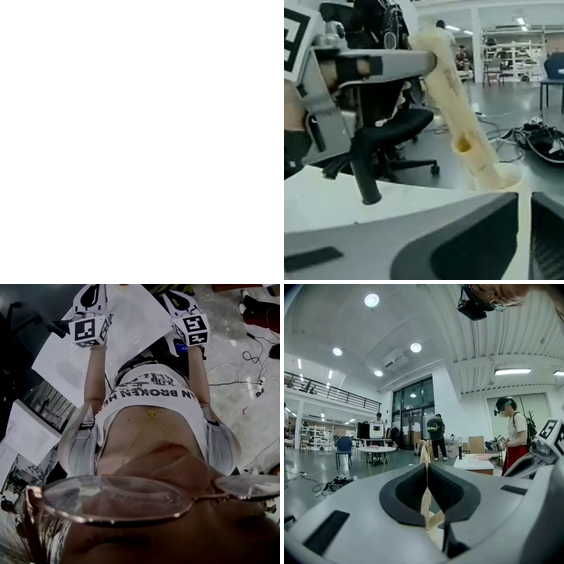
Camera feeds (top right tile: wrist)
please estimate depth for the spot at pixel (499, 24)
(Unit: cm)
About 543.9 cm.
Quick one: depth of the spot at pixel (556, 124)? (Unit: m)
About 1.779 m.
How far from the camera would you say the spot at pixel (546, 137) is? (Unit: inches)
About 52.8 in.
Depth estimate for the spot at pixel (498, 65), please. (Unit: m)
About 4.947 m.
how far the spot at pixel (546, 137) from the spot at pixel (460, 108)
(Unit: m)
About 1.376 m.
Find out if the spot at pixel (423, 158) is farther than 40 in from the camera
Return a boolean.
True
